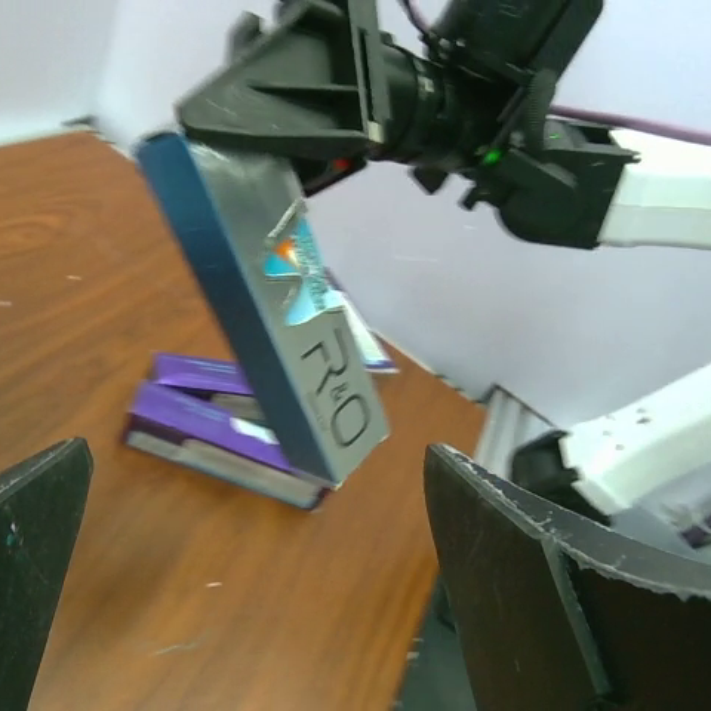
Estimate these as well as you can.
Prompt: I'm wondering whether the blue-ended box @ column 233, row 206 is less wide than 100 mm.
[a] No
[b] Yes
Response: [b]

